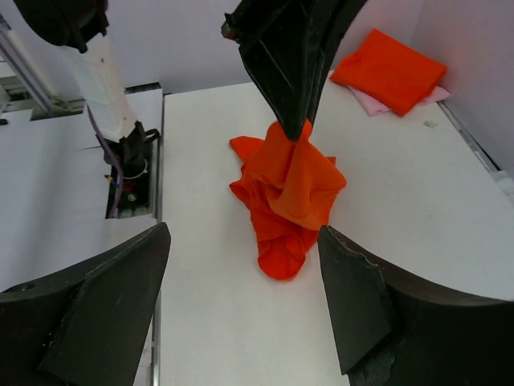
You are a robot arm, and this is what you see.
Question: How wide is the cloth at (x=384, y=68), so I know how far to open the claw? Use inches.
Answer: 8.9

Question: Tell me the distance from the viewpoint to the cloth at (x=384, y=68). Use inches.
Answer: 31.6

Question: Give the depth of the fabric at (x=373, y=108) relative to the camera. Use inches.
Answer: 30.6

